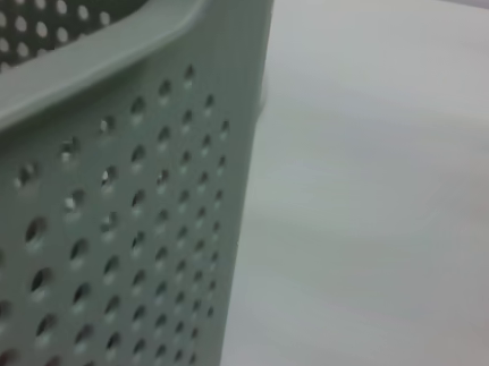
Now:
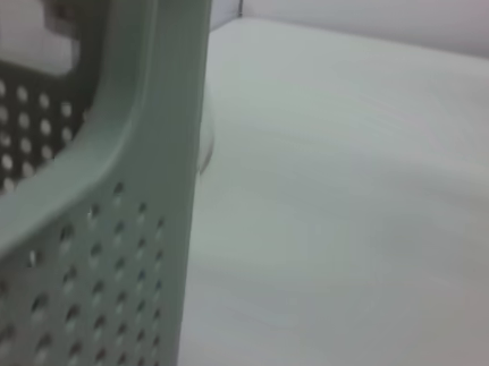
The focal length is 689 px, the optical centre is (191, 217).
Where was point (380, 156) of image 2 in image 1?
[439, 115]
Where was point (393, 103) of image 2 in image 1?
[453, 65]
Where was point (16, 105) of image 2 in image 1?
[76, 26]
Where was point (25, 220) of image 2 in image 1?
[104, 61]
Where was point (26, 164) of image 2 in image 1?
hidden
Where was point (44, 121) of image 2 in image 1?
hidden
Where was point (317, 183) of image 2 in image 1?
[372, 138]
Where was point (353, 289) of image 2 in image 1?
[410, 241]
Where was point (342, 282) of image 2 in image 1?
[398, 234]
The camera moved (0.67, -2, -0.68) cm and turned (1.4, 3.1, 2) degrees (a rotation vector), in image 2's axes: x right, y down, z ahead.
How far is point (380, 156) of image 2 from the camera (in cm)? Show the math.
In image 1: (439, 115)
Lens distortion: small
With the camera's turn undone = (439, 115) rotated by (-1.4, -3.1, -2) degrees = (394, 126)
Shift in y = 126 − 156 = -30 px
Pixels from centre = 126 − 217 = -91 px
Depth = (focal length × move down − pixels from centre × move ahead) ÷ shift = (689 × (-2) − (-91) × (-0.68)) ÷ (-30) = (-1378 − 61.88) ÷ (-30) = -1439.88 ÷ (-30) = 48.0 cm
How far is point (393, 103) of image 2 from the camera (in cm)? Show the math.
In image 1: (453, 65)
Lens distortion: small
With the camera's turn undone = (453, 65) rotated by (-1.4, -3.1, -2) degrees = (405, 77)
Shift in y = 77 − 103 = -26 px
Pixels from centre = 77 − 217 = -140 px
Depth = (focal length × move down − pixels from centre × move ahead) ÷ shift = (689 × (-2) − (-140) × (-0.68)) ÷ (-26) = (-1378 − 95.2) ÷ (-26) = -1473.2 ÷ (-26) = 56.7 cm
